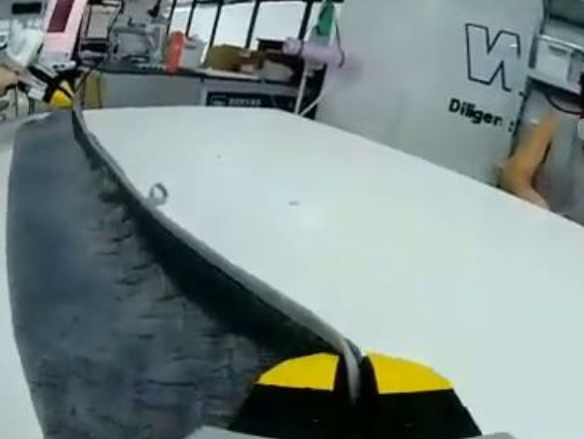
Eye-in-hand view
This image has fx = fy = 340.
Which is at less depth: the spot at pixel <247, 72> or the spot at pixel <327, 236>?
The closer one is the spot at pixel <327, 236>.
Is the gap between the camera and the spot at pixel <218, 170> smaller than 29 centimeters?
no
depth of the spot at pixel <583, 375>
About 19.3 centimeters from the camera.
